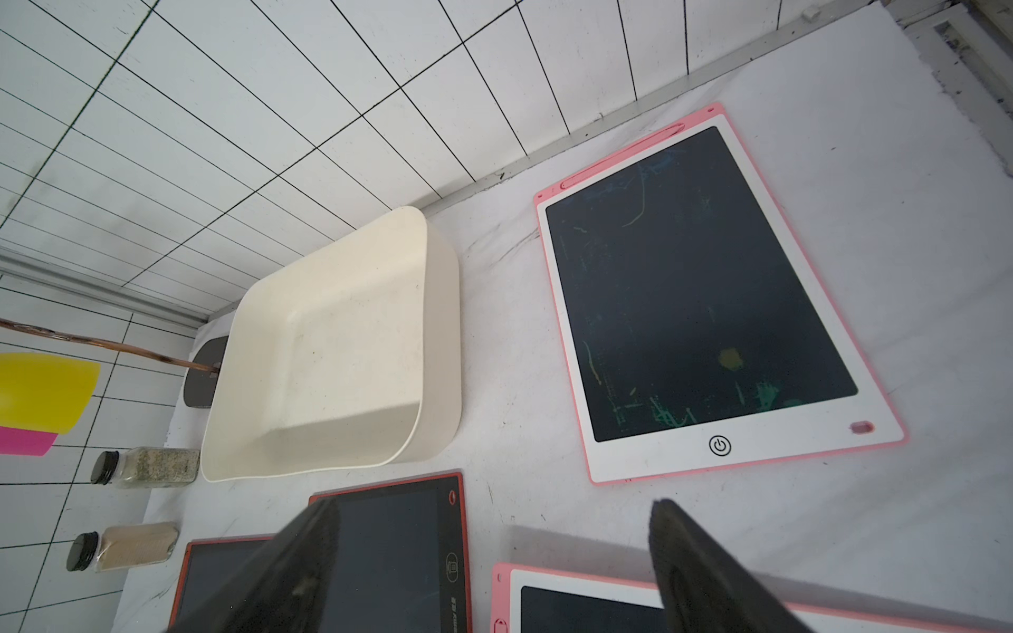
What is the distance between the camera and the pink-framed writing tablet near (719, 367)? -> 26.2 cm
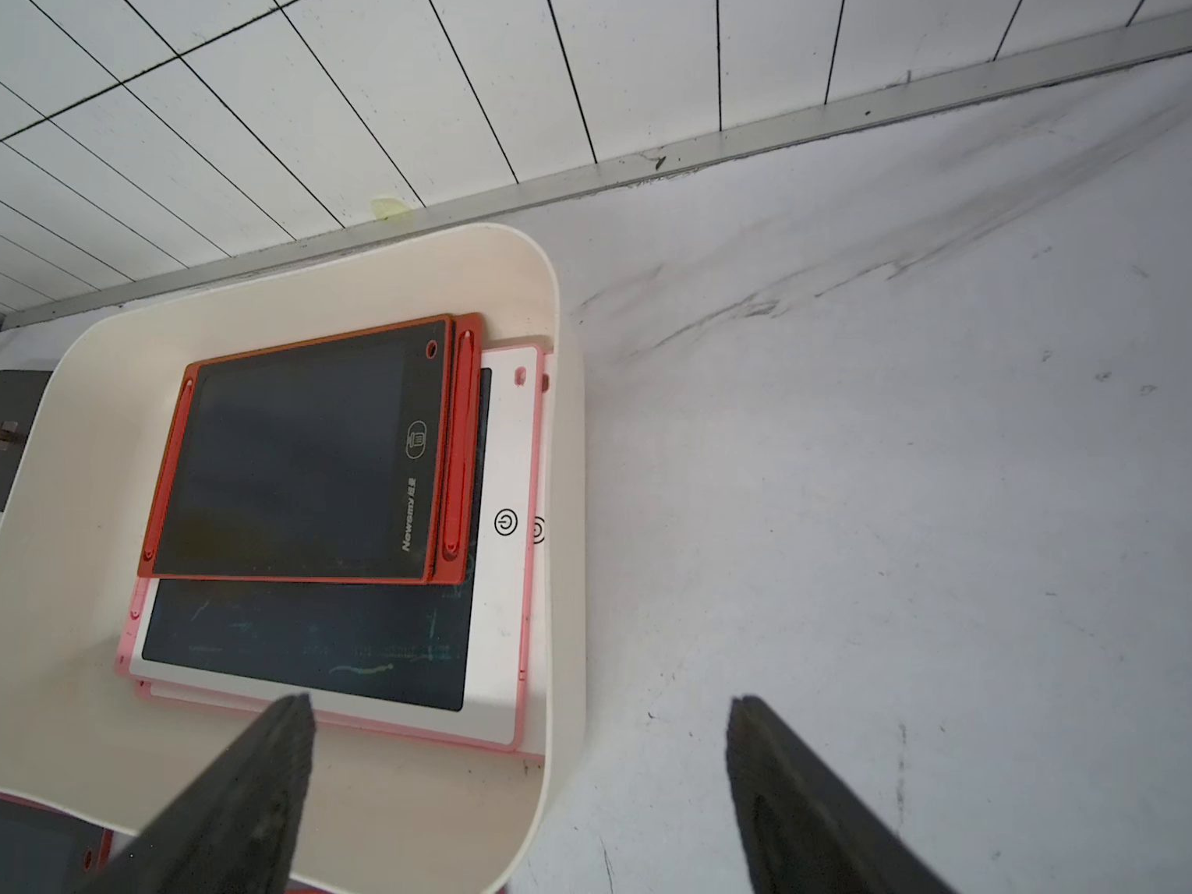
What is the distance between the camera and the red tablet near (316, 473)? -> 31.6 cm
